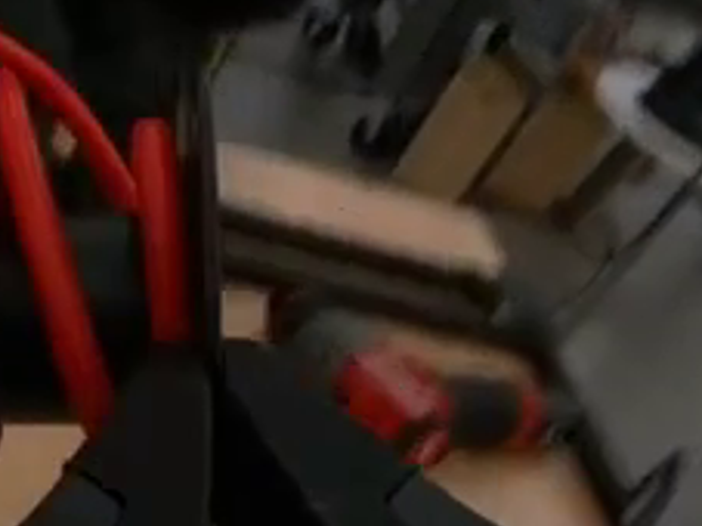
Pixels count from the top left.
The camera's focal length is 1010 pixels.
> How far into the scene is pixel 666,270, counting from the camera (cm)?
306.0
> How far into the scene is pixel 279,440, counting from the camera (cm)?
8.0
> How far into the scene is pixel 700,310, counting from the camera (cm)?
296.8
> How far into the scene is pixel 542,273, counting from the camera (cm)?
266.1
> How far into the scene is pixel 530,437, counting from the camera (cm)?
72.3
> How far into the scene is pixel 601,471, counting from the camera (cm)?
75.5
